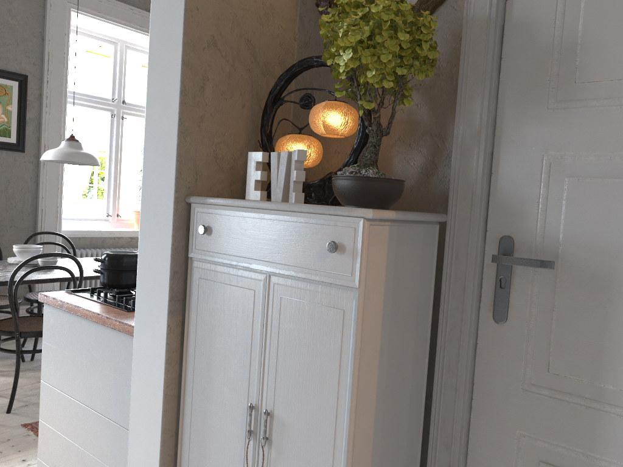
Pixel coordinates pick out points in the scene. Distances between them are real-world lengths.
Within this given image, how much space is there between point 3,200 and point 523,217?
4.25 meters

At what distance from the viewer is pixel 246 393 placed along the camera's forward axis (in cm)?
143

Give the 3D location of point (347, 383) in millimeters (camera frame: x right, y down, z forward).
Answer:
(29, 340, 1220)

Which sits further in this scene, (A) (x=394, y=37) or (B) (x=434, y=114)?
(B) (x=434, y=114)

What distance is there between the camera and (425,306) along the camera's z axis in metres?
1.43

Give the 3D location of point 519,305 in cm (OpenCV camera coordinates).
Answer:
(47, 18, 137)

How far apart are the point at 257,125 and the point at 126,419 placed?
1.08 m

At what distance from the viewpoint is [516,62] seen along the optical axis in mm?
1378

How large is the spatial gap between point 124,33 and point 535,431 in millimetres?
5073

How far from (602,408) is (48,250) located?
4.48 m

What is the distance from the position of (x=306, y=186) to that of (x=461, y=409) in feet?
2.47

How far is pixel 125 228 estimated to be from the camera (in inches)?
216

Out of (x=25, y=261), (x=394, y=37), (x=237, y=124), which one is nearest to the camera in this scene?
(x=394, y=37)

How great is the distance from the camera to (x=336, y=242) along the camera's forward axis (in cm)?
122

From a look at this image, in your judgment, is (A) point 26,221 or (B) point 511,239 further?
(A) point 26,221

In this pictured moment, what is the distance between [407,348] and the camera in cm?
137

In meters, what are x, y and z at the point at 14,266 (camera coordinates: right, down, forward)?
(-2.17, 0.22, 3.64)

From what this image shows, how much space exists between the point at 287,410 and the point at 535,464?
0.64 m

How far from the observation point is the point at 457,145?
144 cm

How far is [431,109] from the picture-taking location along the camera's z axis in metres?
1.55

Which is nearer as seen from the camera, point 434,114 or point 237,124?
point 434,114

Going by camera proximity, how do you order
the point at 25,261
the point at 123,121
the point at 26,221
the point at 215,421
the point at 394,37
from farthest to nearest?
the point at 123,121
the point at 26,221
the point at 25,261
the point at 215,421
the point at 394,37

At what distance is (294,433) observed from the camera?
1.32m
